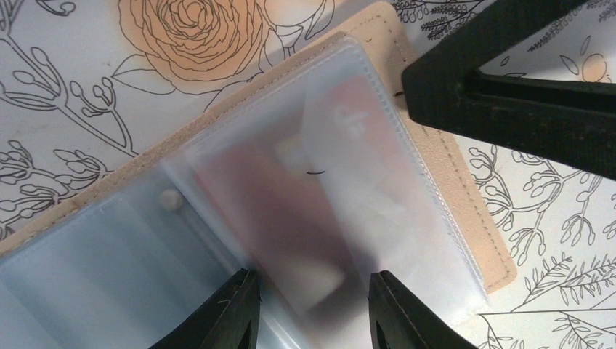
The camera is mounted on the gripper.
* **finger-to-blurred reddish card seen at x=283, y=233 gap:** 2.0 centimetres.
